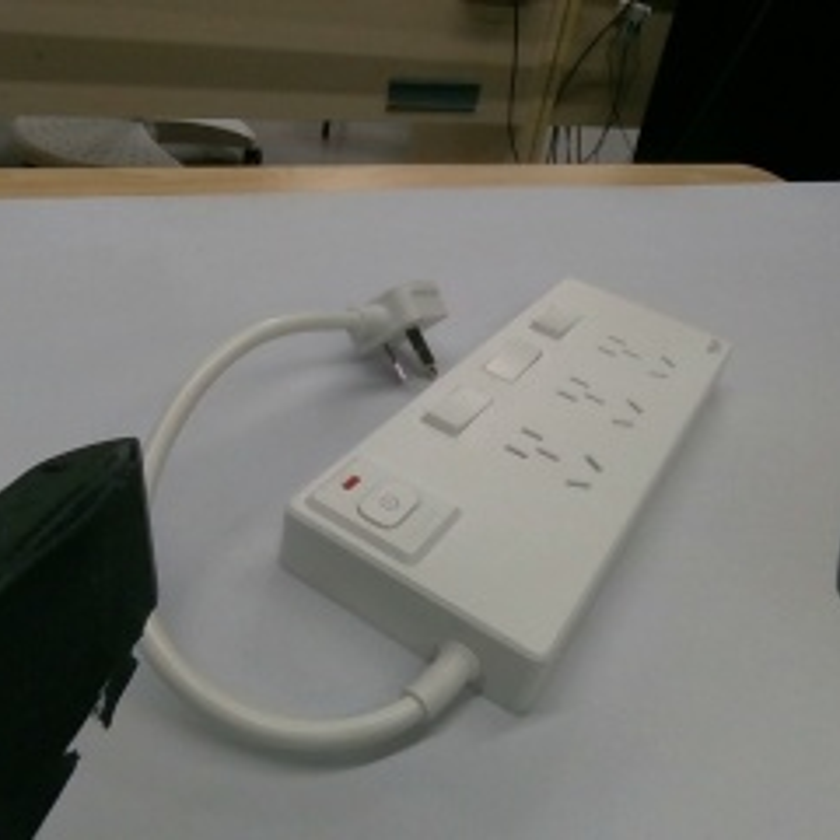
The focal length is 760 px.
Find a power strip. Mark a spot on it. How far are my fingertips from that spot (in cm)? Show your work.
Where the fingertips would meet: pixel (482, 470), depth ≈ 11.4 cm
Power strip: pixel (456, 533), depth ≈ 22.2 cm
Forward = object depth - fingertip depth = 22.2 - 11.4 = 10.8 cm
Right of the fingertips ≈ 0.2 cm
Down from the fingertips ≈ 2.5 cm
Total distance = √(forward² + right² + down²) = √(10.8² + 0.2² + 2.5²) = 11.1 cm
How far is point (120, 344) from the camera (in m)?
0.311
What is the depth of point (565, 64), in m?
1.632
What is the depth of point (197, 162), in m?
2.039
